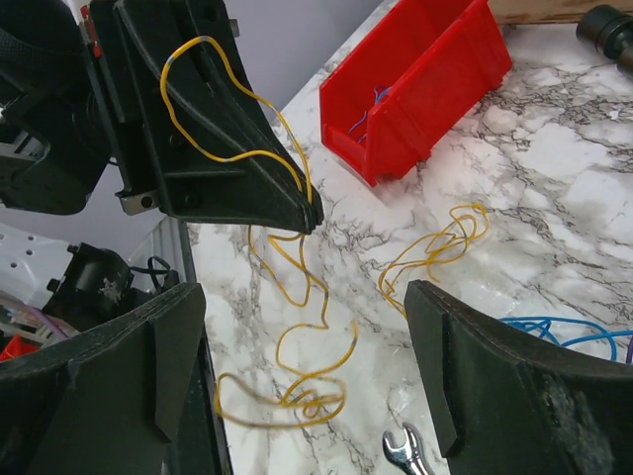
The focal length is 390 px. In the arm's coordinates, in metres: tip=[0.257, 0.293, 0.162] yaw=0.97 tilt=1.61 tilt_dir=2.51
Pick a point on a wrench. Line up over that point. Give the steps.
Wrench: pixel (404, 449)
Going straight down, the gripper lands at: (455, 401)
Error right in the picture: about -0.038 m
Error up in the picture: about -0.021 m
Picture right, in the arm's axes = (cos(yaw), sin(yaw)) = (cos(0.97), sin(0.97)) = (0.565, 0.825)
Picture up, in the arm's axes = (-sin(yaw), cos(yaw)) = (-0.825, 0.565)
Move = error right * picture right + error up * picture up = -0.038 * (0.565, 0.825) + (-0.021) * (-0.825, 0.565) = (-0.004, -0.043) m
New position = tip + move = (0.257, 0.293) + (-0.004, -0.043) = (0.253, 0.250) m
Length of the move = sqrt((-0.004)^2 + (-0.043)^2) = 0.043 m
Lined up to begin with (within 0.02 m)? 0.043 >= 0.02, so no
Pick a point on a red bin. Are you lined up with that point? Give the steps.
Red bin: pixel (415, 79)
Going straight down, the gripper lands at: (455, 401)
Error right in the picture: about 0.058 m, after correcting for the viewing angle (in raw pixels, the point is left of the landing spot)
Error up in the picture: about 0.220 m
Picture right, in the arm's axes = (cos(yaw), sin(yaw)) = (cos(0.97), sin(0.97)) = (0.565, 0.825)
Picture up, in the arm's axes = (-sin(yaw), cos(yaw)) = (-0.825, 0.565)
Move = error right * picture right + error up * picture up = 0.058 * (0.565, 0.825) + 0.220 * (-0.825, 0.565) = (-0.149, 0.172) m
New position = tip + move = (0.257, 0.293) + (-0.149, 0.172) = (0.108, 0.465) m
Length of the move = sqrt((-0.149)^2 + 0.172^2) = 0.228 m
Lined up (within 0.02 m)? 0.228 >= 0.02, so no
